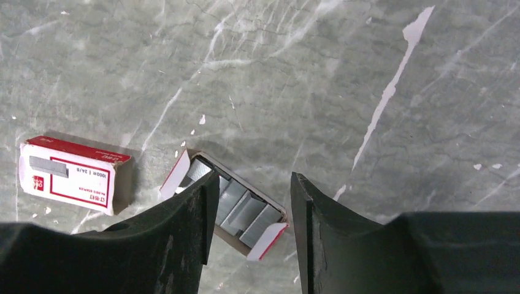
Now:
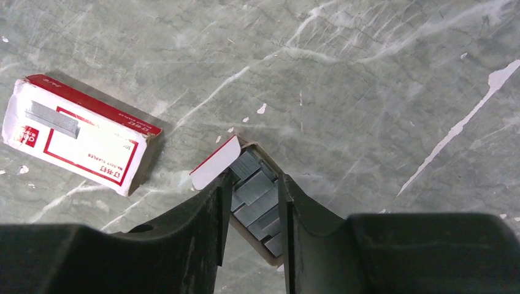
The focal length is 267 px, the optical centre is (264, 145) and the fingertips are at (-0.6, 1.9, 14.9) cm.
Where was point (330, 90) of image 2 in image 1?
[255, 88]
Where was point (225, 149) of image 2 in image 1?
[181, 162]
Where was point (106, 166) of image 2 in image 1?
[93, 194]
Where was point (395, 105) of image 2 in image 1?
[318, 85]
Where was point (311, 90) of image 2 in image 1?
[238, 92]
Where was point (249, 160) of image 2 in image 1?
[201, 166]
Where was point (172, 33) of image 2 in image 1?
[118, 79]
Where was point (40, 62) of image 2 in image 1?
[38, 127]
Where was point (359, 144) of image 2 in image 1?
[297, 129]
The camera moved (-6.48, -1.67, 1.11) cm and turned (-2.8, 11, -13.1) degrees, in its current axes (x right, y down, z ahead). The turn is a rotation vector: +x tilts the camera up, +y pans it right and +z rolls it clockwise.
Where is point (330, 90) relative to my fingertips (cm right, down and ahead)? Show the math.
In image 1: (255, 88)
Lens distortion: small
Corrected for the turn = (255, 88) rotated by (2.8, -11, 13.1) degrees = (218, 66)
Disparity in x = 218 − 330 = -112 px
Pixels from centre = 218 − 264 = -46 px
Depth = (focal length × move right − pixels from centre × move ahead) ÷ disparity = (267 × (-6.48) − (-46) × 1.11) ÷ (-112) = (-1730.16 − (-51.06)) ÷ (-112) = -1679.1 ÷ (-112) = 15.0 cm
Right of the camera = (x − centre x) × depth ÷ focal length = (330 − 264) × 15.0 ÷ 267 = 3.7 cm
Down from the camera = (y − centre y) × depth ÷ focal length = (90 − 145) × 15.0 ÷ 267 = -3.1 cm
Offset = (right, down, depth) − fingertips = (3.7, -3.1, 15.0) − (-0.6, 1.9, 14.9) = (4.3, -5.0, 0.1) cm
If I closed now, would that point be between the fingertips? no
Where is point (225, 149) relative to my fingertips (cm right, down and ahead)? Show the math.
In image 1: (181, 162)
Lens distortion: small
Corrected for the turn = (181, 162) rotated by (2.8, -11, 13.1) degrees = (121, 123)
Disparity in x = 121 − 225 = -104 px
Pixels from centre = 121 − 264 = -143 px
Depth = (focal length × move right − pixels from centre × move ahead) ÷ disparity = (267 × (-6.48) − (-143) × 1.11) ÷ (-104) = (-1730.16 − (-158.73)) ÷ (-104) = -1571.43 ÷ (-104) = 15.1 cm
Right of the camera = (x − centre x) × depth ÷ focal length = (225 − 264) × 15.1 ÷ 267 = -2.2 cm
Down from the camera = (y − centre y) × depth ÷ focal length = (149 − 145) × 15.1 ÷ 267 = 0.2 cm
Offset = (right, down, depth) − fingertips = (-2.2, 0.2, 15.1) − (-0.6, 1.9, 14.9) = (-1.6, -1.7, 0.2) cm
If I closed now, would that point be between the fingertips? maybe
